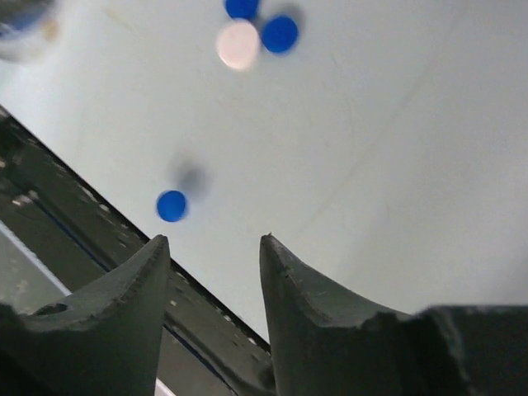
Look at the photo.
The lateral correction needed for the white cap at <237, 37> is to the right.
The sideways correction needed to align the end effector with the blue cap at <280, 32> is 6 cm right.
The approach-axis offset between the TCP and the white cap at <237, 37> is 22 cm.
To be level with the blue cap at <280, 32>, the gripper must still advance 21 cm.
